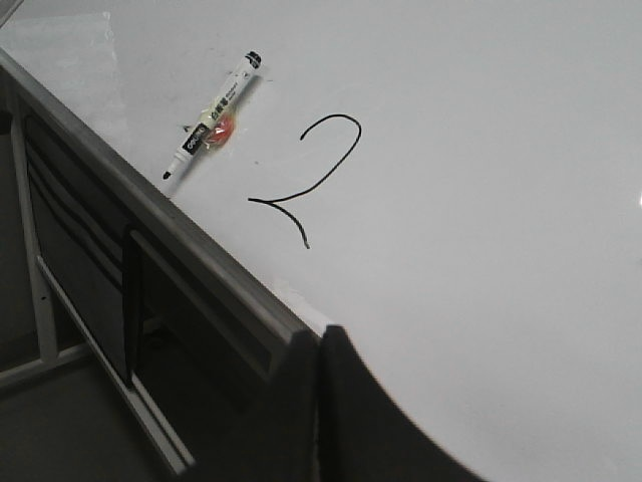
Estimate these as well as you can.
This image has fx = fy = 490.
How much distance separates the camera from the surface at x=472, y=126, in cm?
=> It's 34.2 cm away.
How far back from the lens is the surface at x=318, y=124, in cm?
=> Approximately 40.8 cm.
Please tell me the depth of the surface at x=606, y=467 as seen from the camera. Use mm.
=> I'd estimate 235 mm.
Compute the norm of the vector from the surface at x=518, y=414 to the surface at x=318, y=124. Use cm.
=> The distance is about 26.0 cm.
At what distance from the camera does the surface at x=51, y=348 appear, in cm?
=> The camera is 122.2 cm from the surface at x=51, y=348.
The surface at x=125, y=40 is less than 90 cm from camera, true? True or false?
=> true
